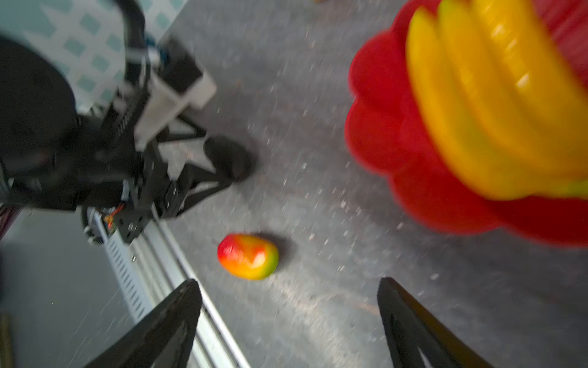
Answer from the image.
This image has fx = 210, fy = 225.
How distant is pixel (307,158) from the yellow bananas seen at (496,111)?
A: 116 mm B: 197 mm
B: 197 mm
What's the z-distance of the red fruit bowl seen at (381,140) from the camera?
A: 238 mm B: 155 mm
A: 238 mm
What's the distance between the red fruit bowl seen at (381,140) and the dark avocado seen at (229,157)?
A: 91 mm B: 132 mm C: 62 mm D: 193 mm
D: 193 mm
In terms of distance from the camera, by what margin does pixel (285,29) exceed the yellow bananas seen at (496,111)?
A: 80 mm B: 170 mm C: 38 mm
B: 170 mm
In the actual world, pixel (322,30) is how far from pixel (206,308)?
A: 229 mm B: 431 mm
B: 431 mm
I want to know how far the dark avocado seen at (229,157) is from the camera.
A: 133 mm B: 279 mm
B: 279 mm
